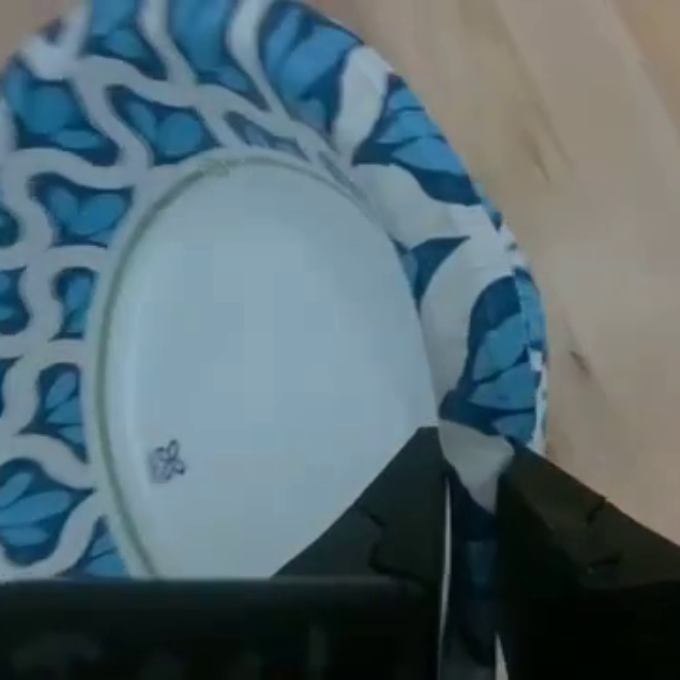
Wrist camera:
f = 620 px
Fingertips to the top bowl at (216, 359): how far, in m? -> 0.083 m
